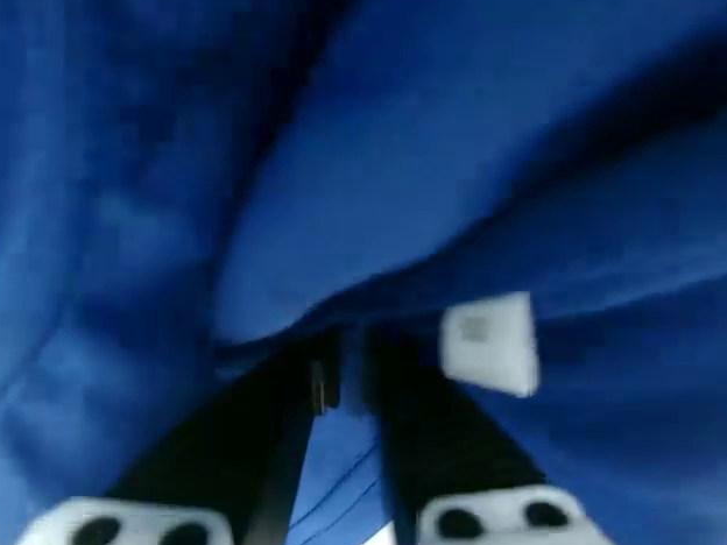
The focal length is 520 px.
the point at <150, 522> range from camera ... 7 centimetres
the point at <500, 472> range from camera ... 9 centimetres
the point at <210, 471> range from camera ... 9 centimetres
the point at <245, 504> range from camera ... 8 centimetres
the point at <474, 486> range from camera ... 8 centimetres
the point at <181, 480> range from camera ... 8 centimetres
